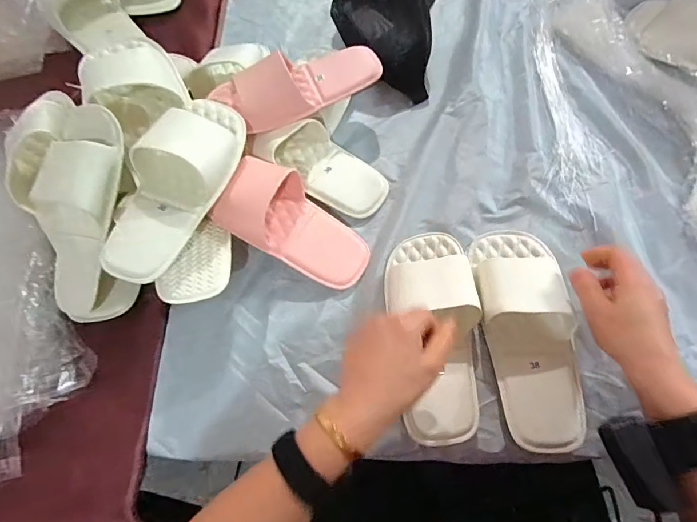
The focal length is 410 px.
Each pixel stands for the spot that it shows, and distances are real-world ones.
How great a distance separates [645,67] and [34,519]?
0.891 meters

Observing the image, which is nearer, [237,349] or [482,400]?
[482,400]

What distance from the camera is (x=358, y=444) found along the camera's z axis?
310 mm

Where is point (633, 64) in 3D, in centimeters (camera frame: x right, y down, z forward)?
(39.3, -27.1, 54.9)

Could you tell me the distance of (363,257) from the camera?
50.1cm

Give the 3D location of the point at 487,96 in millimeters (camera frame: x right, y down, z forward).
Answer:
(200, -236, 585)

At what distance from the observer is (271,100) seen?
0.506m

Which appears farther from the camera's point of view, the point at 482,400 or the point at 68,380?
the point at 68,380

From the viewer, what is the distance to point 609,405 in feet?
1.374

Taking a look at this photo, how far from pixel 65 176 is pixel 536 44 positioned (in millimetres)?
642

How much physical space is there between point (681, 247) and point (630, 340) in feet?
0.688

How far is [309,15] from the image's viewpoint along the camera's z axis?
707 millimetres

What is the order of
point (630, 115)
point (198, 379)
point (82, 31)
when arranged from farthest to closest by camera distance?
point (82, 31) → point (630, 115) → point (198, 379)

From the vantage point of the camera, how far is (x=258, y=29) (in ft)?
2.291

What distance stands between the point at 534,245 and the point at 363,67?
319 mm

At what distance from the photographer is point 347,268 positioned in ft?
1.613

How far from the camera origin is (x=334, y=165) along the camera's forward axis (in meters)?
0.554

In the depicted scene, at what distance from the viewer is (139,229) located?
450 millimetres

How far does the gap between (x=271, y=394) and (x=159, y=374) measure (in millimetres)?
136

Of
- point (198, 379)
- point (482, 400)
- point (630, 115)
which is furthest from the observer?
point (630, 115)

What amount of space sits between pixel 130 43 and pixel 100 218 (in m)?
0.249

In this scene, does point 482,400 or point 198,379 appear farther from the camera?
point 198,379

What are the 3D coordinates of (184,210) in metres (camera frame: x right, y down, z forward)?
(-0.175, -0.054, 0.455)
